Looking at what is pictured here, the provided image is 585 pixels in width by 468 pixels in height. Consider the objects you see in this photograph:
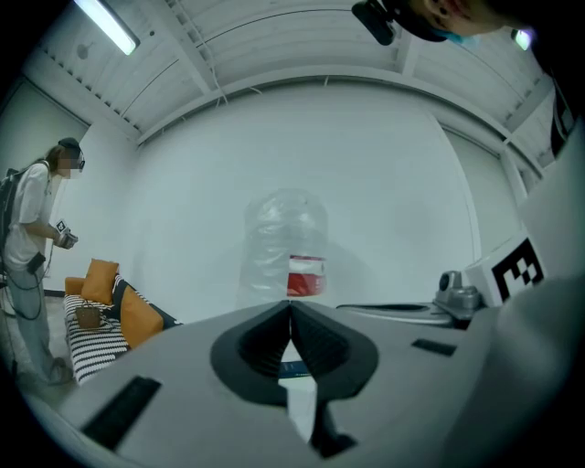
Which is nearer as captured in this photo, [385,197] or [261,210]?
[261,210]

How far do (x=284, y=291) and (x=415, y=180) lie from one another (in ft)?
2.870

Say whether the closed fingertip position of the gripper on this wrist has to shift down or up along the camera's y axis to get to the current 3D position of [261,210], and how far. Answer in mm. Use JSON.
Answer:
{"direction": "up", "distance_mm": 116}

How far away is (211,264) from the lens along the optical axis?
2.240 ft

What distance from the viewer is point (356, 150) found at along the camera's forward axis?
686mm

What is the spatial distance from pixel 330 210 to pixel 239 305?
53.6cm

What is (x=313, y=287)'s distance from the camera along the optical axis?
33.4cm

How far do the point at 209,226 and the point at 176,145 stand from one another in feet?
3.960

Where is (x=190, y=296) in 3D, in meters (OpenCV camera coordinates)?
(-0.597, 0.369, 0.665)

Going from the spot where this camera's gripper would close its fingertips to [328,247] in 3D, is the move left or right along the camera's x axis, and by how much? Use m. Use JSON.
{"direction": "right", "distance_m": 0.153}

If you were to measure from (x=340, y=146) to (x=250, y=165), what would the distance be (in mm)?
551

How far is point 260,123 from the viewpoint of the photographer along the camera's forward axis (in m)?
0.871

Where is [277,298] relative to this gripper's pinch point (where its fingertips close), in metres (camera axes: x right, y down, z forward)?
(-0.042, 0.099, 0.197)

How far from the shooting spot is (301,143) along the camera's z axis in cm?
75.7

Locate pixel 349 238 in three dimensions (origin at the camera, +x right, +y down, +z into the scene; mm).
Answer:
(257, 18, 589)

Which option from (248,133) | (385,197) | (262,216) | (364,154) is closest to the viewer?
(262,216)

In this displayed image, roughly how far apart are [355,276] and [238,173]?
861mm

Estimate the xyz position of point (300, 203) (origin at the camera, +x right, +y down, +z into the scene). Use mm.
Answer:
(22, -82, 363)

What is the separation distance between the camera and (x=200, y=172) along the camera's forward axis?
865 mm

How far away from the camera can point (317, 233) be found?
1.241 ft

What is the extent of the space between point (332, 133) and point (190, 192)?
40.90 inches

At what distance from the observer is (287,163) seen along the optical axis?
74.0 cm

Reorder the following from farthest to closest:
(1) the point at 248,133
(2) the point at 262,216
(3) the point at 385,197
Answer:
1. (1) the point at 248,133
2. (3) the point at 385,197
3. (2) the point at 262,216

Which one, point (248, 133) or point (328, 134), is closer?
point (328, 134)

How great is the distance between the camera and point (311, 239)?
357mm

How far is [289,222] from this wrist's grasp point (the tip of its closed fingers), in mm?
252

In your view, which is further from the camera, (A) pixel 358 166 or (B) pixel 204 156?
(B) pixel 204 156
